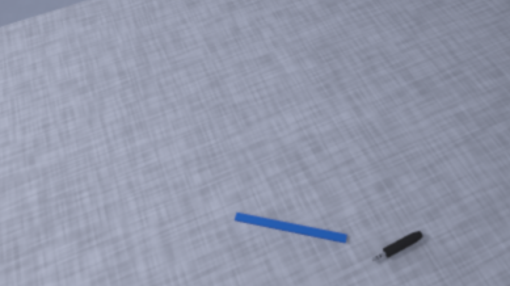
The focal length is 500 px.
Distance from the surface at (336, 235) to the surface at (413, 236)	7 centimeters
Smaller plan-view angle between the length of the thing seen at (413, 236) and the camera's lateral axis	25°
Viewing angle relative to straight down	34°
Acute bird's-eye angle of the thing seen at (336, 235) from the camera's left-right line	16°
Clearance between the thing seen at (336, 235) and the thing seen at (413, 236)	3 centimeters
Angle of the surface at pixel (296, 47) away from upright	90°
